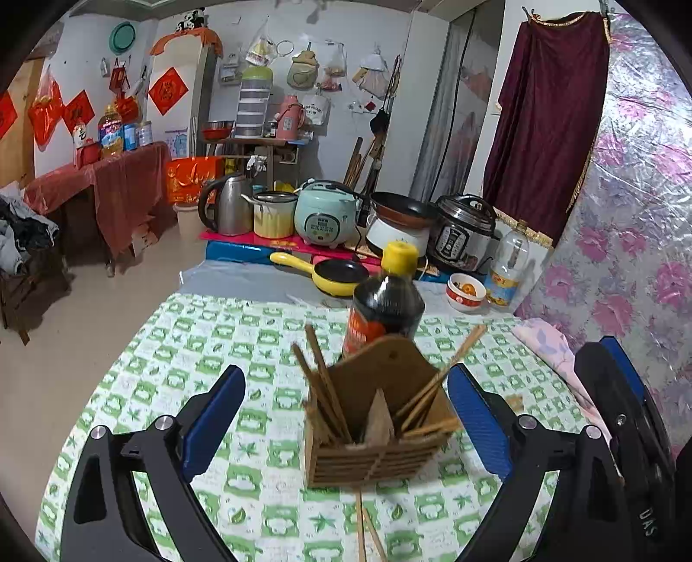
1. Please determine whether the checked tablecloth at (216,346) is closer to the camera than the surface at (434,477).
nope
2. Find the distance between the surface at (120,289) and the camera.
114.4 cm
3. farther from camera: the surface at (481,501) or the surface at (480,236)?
the surface at (480,236)
